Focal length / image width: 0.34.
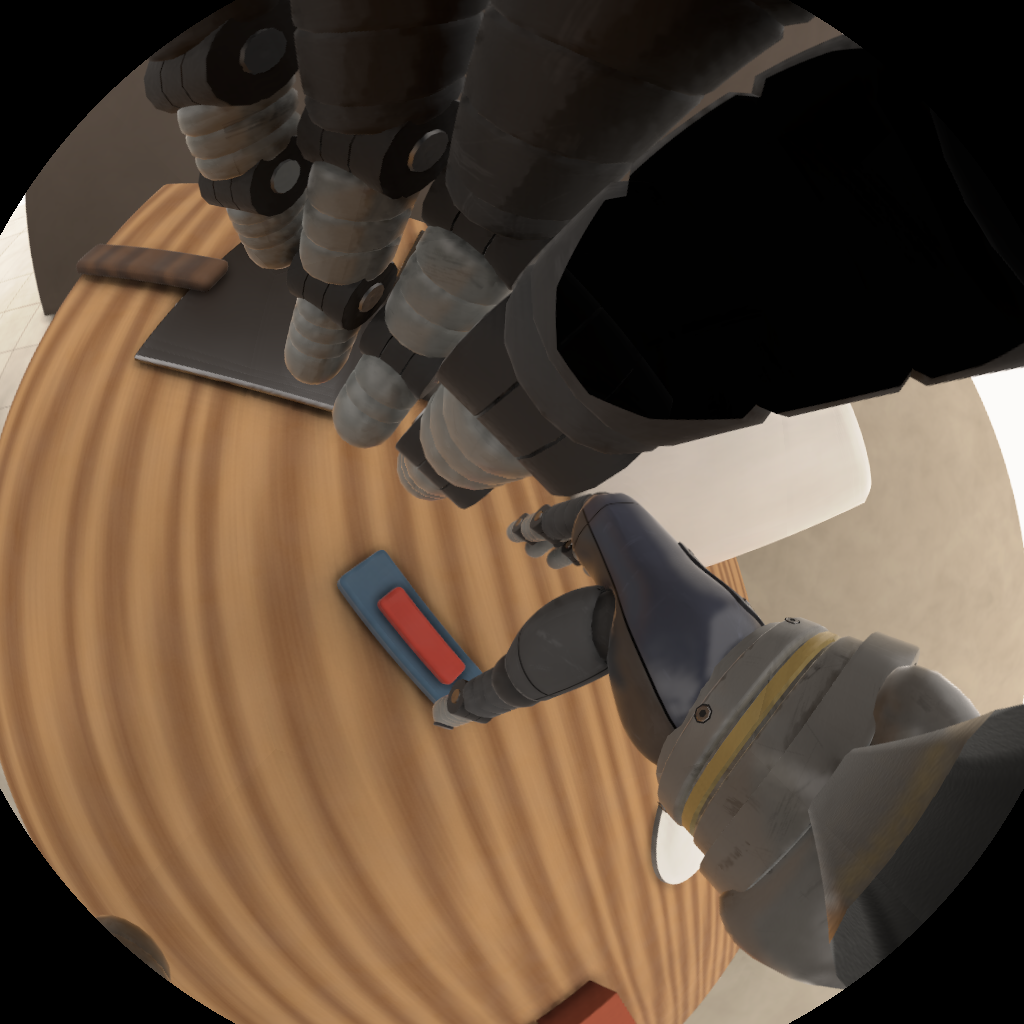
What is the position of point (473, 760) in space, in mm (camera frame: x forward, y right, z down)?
(241, -32, 208)

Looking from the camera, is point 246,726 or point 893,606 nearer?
point 246,726

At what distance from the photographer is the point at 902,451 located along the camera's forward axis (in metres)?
1.168

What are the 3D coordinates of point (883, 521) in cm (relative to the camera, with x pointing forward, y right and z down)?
(131.1, 233.5, 6.0)

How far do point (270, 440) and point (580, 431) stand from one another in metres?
0.304

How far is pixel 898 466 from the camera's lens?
1.203 m

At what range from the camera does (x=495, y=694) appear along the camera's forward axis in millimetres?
118

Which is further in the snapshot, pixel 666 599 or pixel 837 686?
pixel 666 599

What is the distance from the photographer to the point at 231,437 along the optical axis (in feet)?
0.713

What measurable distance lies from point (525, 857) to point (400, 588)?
289 mm

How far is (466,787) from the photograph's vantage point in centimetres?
22.6

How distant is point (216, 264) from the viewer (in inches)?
8.31

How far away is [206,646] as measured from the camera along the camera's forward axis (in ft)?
0.523

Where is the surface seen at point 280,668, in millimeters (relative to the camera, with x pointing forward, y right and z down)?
(188, -159, 108)

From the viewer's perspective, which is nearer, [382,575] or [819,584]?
[382,575]

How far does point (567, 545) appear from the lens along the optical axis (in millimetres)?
219

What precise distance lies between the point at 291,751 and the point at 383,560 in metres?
0.161

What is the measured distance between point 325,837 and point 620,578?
273 millimetres

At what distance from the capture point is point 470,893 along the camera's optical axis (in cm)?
17.3

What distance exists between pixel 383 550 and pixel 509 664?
171 millimetres

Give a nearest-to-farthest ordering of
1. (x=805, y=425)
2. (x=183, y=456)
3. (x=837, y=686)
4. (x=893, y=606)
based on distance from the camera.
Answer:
(x=837, y=686)
(x=183, y=456)
(x=805, y=425)
(x=893, y=606)

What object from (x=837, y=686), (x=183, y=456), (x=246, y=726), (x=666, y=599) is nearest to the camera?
(x=837, y=686)

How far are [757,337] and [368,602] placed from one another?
0.826 ft
